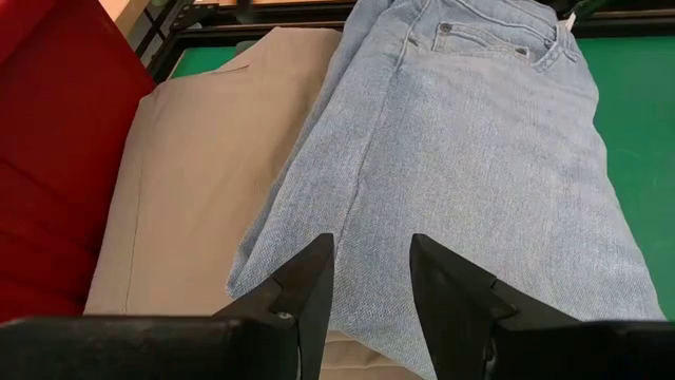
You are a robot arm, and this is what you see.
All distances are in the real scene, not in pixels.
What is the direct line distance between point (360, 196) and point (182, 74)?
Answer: Roughly 17 inches
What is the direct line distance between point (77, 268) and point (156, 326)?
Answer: Roughly 9 inches
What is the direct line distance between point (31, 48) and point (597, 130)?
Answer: Roughly 17 inches
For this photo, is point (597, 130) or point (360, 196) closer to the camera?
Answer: Point (360, 196)
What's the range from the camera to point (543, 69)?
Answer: Roughly 11 inches
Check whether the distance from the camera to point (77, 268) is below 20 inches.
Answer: Yes
